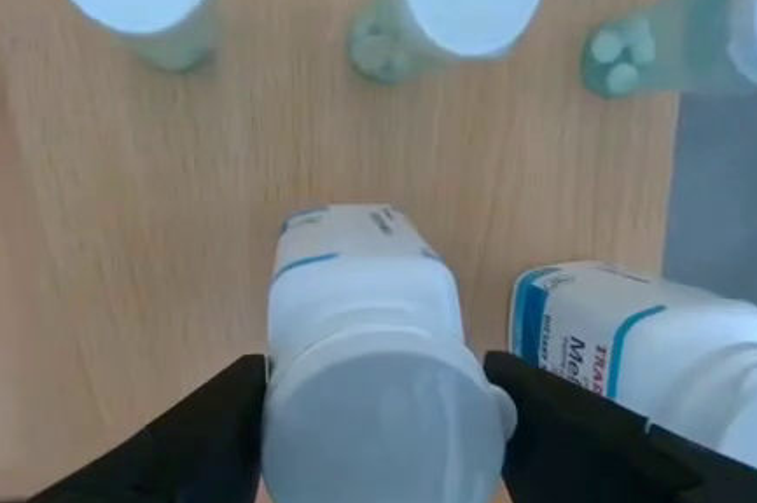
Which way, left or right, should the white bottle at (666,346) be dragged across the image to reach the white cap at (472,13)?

left

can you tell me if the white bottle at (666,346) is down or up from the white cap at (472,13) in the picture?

down

